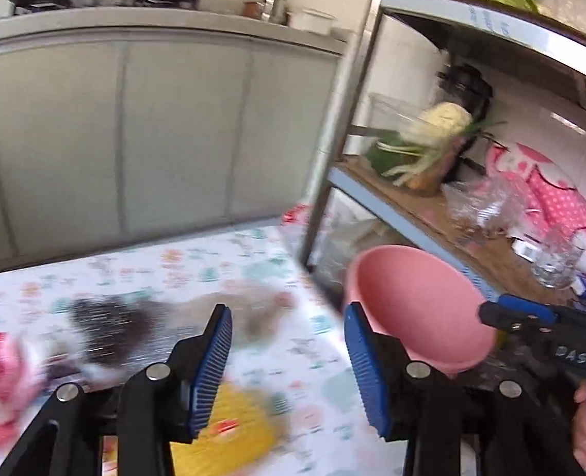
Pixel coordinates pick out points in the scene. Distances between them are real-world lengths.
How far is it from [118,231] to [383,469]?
3.344 ft

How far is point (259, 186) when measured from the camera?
4.026 feet

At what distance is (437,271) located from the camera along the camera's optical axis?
0.48 metres

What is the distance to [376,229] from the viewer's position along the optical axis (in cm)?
75.3

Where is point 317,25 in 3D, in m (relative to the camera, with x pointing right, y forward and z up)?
(0.084, 0.897, 0.712)

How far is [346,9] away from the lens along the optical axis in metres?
0.98

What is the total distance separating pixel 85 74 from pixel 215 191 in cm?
61.7

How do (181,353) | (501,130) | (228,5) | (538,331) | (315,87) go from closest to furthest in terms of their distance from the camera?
(181,353)
(538,331)
(501,130)
(315,87)
(228,5)

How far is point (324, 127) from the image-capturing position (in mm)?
1228

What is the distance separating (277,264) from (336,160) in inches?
13.92

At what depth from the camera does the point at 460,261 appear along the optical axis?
1.544 feet

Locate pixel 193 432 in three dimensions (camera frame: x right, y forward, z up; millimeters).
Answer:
(-24, 66, -48)

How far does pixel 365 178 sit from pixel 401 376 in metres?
0.57

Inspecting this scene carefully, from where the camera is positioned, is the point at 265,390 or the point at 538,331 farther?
the point at 265,390

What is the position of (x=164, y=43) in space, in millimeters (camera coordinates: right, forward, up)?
(-349, 697, 527)

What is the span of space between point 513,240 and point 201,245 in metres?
0.58

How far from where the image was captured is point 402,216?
1.802 ft

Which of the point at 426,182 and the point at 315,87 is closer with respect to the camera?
the point at 426,182

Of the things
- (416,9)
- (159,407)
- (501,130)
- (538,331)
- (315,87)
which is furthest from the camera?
(315,87)

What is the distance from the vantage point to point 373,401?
76 millimetres

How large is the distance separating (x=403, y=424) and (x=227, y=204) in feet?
3.83

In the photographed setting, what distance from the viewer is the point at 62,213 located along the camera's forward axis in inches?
30.89

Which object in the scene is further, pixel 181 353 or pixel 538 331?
pixel 538 331
